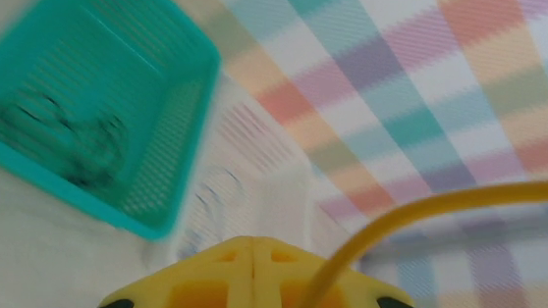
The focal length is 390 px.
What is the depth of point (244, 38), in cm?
64.5
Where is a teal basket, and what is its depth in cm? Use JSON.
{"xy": [89, 98], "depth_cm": 53.9}
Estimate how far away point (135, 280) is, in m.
0.498
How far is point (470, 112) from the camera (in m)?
0.671
